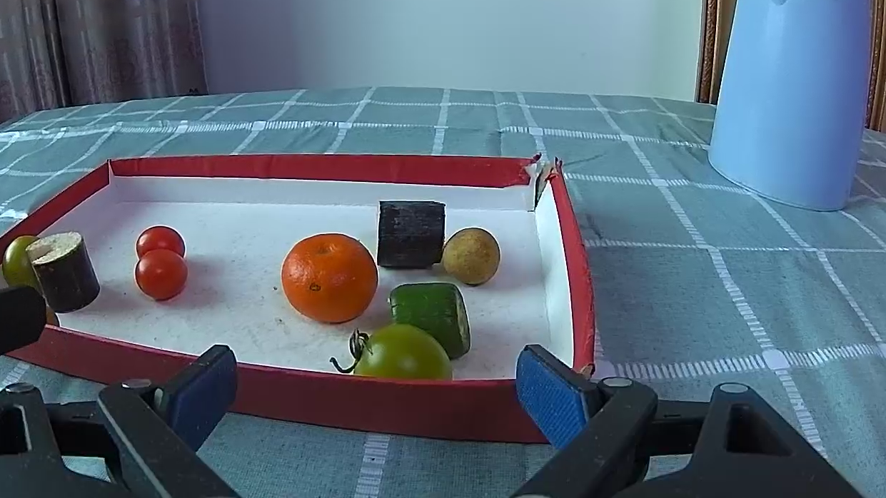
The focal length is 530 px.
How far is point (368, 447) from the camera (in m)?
0.184
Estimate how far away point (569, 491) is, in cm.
5.9
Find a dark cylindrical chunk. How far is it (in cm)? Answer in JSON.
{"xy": [60, 260], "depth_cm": 24.7}
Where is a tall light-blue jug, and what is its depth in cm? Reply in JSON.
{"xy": [797, 64], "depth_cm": 30.8}
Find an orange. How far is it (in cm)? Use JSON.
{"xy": [330, 277], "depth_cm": 23.8}
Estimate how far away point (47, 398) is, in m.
0.203
